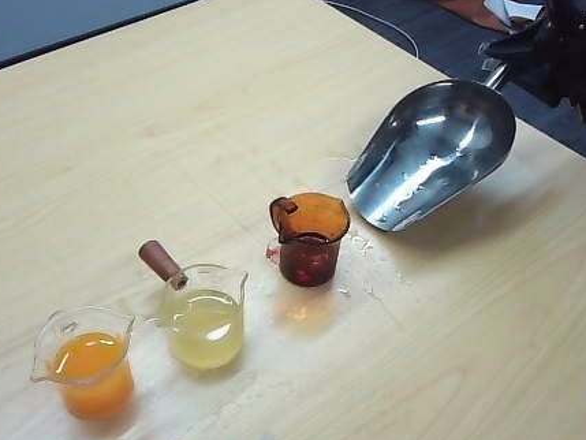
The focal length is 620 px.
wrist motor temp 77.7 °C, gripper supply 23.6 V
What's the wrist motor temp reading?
The wrist motor is at 77.7 °C.
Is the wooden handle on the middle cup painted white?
No, it's reddish-brown.
Depth-wise, point <429, 265> or point <104, 93>: which comes first?
point <429, 265>
Depth check: which is nearer the camera, point <56, 4> or the shiny ice scoop located at <435, 155>?
shiny ice scoop located at <435, 155>
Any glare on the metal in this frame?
Yes, there are bright reflections on the scoop.
Which sits further from the lens, point <182, 349> or point <444, 246>?
point <444, 246>
How far is point <331, 241> from me, looking through this camera? Use metres. No need to be exact. Just the number.
0.48
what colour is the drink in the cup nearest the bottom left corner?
Bright orange.
